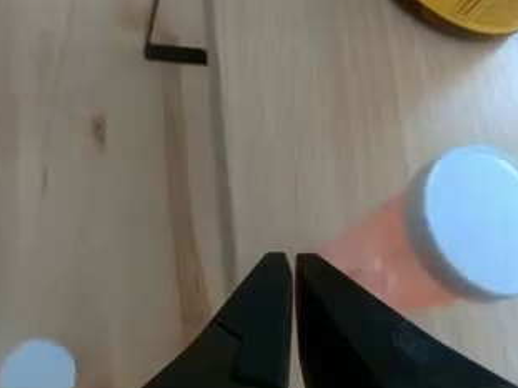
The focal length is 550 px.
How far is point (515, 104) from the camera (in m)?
0.19
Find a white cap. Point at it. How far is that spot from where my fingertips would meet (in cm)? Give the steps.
Where the fingertips would meet: pixel (303, 283), depth ≈ 10.9 cm
White cap: pixel (39, 370), depth ≈ 19.4 cm
Ahead = object depth - fingertip depth = 19.4 - 10.9 = 8.5 cm
Right of the fingertips ≈ -8.6 cm
Down from the fingertips ≈ 4.6 cm
Total distance = √(ahead² + right² + down²) = √(8.5² + (-8.6)² + 4.6²) = 12.9 cm
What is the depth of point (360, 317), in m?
0.08
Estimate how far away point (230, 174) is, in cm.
15.0
